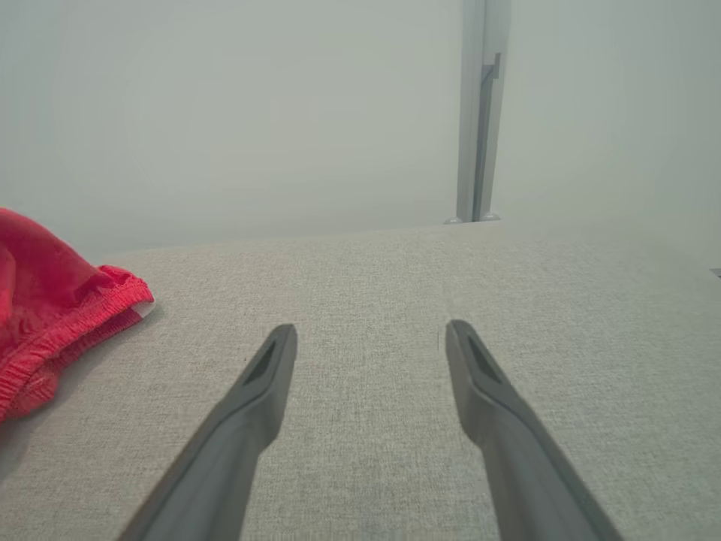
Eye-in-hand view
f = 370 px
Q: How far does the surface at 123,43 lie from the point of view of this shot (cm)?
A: 55.9
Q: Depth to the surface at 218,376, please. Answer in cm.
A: 24.3
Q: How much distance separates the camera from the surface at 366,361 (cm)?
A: 24.4
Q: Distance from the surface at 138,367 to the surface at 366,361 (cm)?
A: 15.8
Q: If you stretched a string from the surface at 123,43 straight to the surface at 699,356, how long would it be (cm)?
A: 78.1
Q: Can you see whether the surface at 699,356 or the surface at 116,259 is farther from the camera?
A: surface at 116,259
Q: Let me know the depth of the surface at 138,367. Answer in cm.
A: 25.6
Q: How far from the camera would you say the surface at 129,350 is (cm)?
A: 27.2
